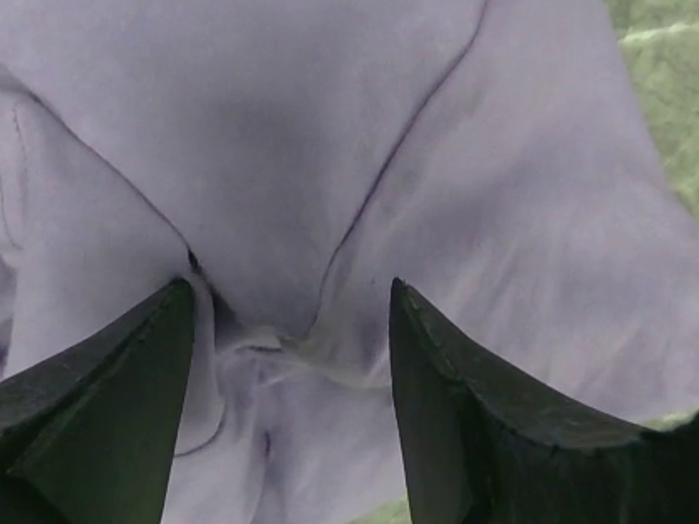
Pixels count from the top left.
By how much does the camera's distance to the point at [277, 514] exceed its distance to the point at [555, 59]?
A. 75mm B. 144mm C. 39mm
C
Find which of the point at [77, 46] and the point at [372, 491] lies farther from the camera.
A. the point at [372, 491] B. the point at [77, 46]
A
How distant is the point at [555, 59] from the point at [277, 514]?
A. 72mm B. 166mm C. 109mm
B
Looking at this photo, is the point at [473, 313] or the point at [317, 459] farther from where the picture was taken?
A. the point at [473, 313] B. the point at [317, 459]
B
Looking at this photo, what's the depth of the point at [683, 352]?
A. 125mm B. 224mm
B
